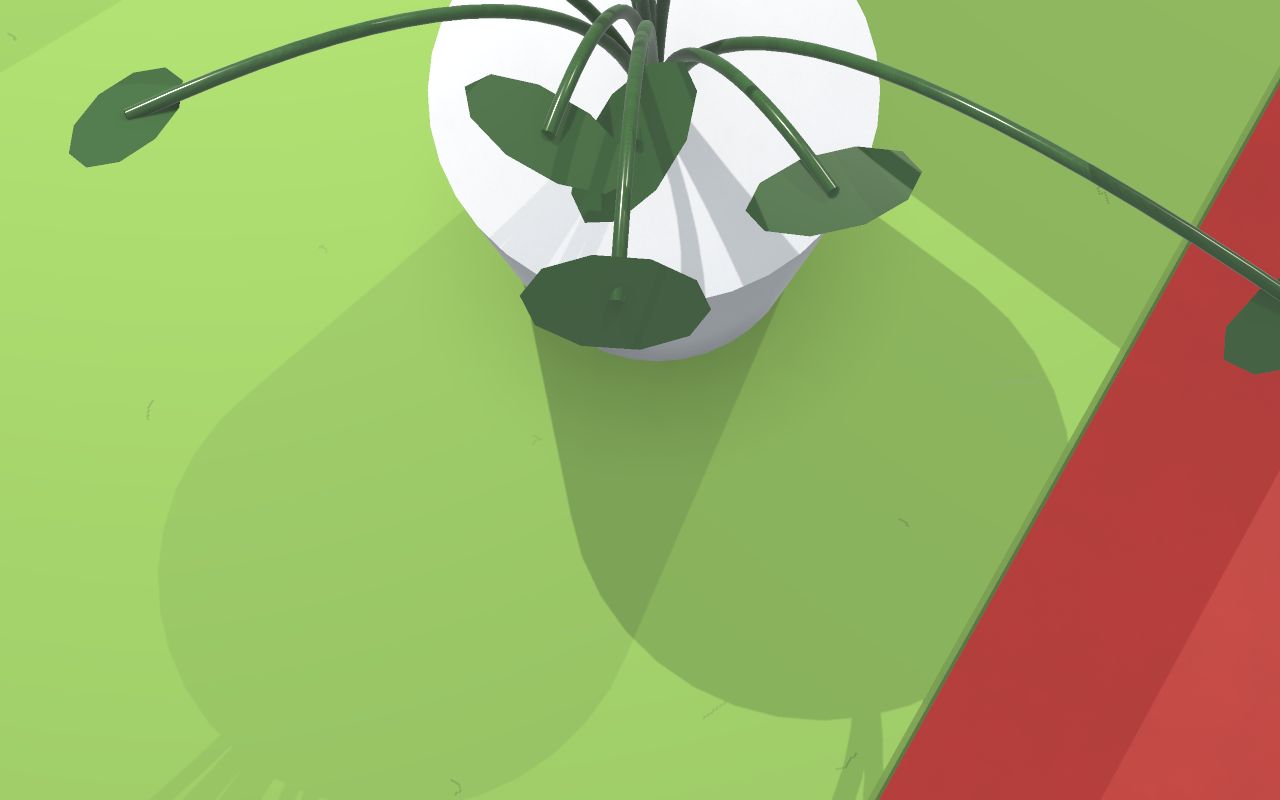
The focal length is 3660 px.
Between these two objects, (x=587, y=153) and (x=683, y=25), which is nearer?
(x=587, y=153)

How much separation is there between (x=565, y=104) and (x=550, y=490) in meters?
0.284

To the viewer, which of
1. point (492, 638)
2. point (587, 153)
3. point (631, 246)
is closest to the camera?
point (587, 153)

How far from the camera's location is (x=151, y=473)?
1.206 metres

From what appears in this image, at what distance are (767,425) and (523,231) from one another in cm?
14.7

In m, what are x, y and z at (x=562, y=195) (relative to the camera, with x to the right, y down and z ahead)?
(-0.023, -0.062, 1.101)

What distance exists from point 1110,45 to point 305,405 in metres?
0.299

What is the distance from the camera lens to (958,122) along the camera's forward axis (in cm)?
123.7

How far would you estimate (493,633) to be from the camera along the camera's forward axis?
1189 millimetres

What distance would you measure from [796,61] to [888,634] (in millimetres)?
197

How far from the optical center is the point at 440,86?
1.111m

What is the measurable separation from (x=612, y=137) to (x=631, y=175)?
0.028m

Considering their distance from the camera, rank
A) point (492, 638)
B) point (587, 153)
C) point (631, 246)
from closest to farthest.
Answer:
point (587, 153) → point (631, 246) → point (492, 638)

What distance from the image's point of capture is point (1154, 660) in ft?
6.993

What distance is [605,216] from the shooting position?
37.64 inches

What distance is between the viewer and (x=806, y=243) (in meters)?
1.095

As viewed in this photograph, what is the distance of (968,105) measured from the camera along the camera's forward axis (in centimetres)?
94.9

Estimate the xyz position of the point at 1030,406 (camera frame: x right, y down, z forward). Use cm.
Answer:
(12.9, 0.2, 120.8)

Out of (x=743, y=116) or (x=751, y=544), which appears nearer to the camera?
(x=743, y=116)

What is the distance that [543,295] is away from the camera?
899 mm

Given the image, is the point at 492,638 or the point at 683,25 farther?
the point at 492,638

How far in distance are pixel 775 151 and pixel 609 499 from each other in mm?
154

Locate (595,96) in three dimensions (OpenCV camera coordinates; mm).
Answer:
(-14, -92, 1109)
